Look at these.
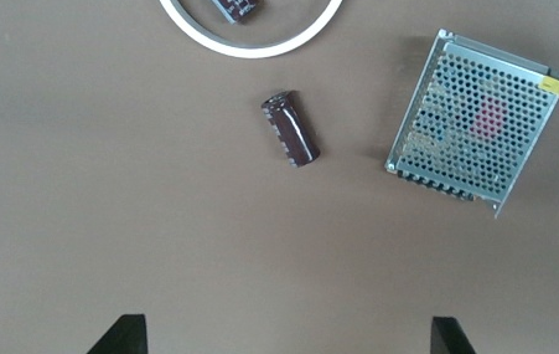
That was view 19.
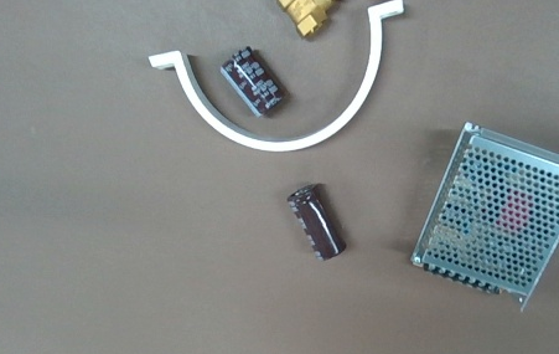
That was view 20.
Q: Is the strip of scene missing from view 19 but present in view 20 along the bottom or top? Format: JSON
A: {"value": "top"}
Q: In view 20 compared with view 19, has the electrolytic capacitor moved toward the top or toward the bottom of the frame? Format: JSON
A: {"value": "toward the bottom"}
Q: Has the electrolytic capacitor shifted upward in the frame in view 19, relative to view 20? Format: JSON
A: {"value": "yes"}
